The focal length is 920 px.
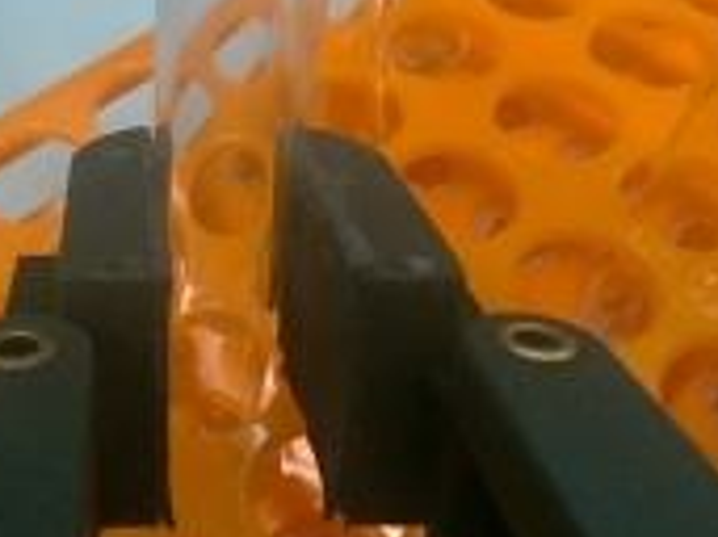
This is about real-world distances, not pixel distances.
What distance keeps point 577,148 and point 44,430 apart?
0.107m

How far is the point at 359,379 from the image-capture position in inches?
2.99

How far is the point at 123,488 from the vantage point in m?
0.078

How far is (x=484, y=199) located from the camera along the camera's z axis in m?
0.141

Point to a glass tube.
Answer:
[254, 31]

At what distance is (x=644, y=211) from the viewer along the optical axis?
0.455 ft

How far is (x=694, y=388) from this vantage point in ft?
0.414

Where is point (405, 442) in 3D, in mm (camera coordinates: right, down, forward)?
(3, 15, 80)

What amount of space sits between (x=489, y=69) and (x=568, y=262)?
1.54 inches

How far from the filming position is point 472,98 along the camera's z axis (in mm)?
149

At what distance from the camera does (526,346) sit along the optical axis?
7.8 centimetres

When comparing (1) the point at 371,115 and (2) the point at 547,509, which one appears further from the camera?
(1) the point at 371,115

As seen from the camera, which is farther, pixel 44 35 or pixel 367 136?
pixel 44 35

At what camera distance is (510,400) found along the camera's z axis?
2.79 inches

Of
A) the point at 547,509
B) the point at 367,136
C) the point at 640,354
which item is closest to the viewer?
the point at 547,509

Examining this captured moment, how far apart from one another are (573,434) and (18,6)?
21.5cm

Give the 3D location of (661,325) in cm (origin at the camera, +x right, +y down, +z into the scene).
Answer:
(3.7, 0.7, 12.7)
